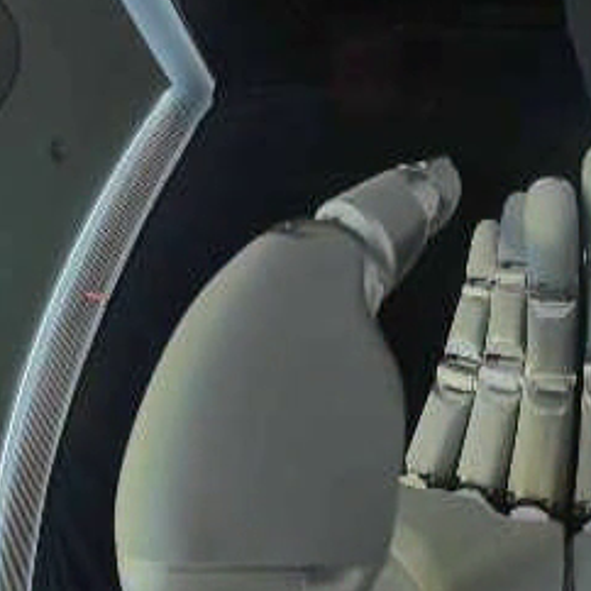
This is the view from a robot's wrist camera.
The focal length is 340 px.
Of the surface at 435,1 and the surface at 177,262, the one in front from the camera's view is the surface at 435,1.
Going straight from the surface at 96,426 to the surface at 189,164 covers 1.06 m.
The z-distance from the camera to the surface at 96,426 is 1.35 m.
